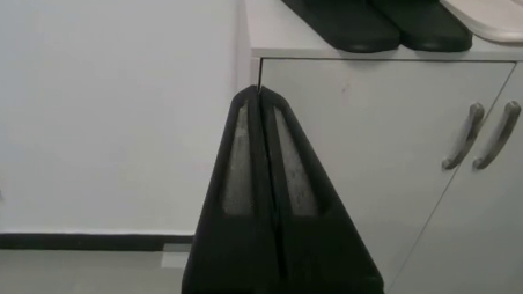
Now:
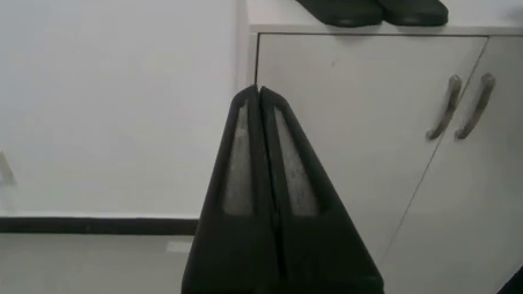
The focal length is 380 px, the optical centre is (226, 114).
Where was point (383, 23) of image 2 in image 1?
[400, 48]
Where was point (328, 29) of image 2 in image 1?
[338, 54]
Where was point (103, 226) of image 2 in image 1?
[95, 242]
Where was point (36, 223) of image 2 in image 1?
[25, 240]
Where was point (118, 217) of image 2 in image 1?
[111, 233]
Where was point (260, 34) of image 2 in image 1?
[263, 58]
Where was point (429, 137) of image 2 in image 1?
[446, 166]
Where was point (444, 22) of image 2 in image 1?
[468, 47]
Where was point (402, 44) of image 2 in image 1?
[420, 70]
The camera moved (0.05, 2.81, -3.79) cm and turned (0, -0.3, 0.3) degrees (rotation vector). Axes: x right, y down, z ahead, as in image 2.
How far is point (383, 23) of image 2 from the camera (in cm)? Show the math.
Match in image 1: (400, 48)
Lens distortion: small
Corrected for the turn = (400, 48) rotated by (0, 0.3, -0.3) degrees = (402, 47)
Parallax in y = 47 − 23 = 24 px
Pixels from centre = 47 − 114 = -67 px
Depth = (focal length × move down − pixels from centre × move ahead) ÷ parallax = (380 × 2.81 − (-67) × (-3.79)) ÷ 24 = (1067.8 − 253.93) ÷ 24 = 813.87 ÷ 24 = 33.9 cm
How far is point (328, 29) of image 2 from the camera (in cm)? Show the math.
Match in image 1: (338, 54)
Lens distortion: small
Corrected for the turn = (338, 54) rotated by (0, 0.3, -0.3) degrees = (340, 53)
Parallax in y = 53 − 29 = 24 px
Pixels from centre = 53 − 114 = -61 px
Depth = (focal length × move down − pixels from centre × move ahead) ÷ parallax = (380 × 2.81 − (-61) × (-3.79)) ÷ 24 = (1067.8 − 231.19) ÷ 24 = 836.61 ÷ 24 = 34.9 cm
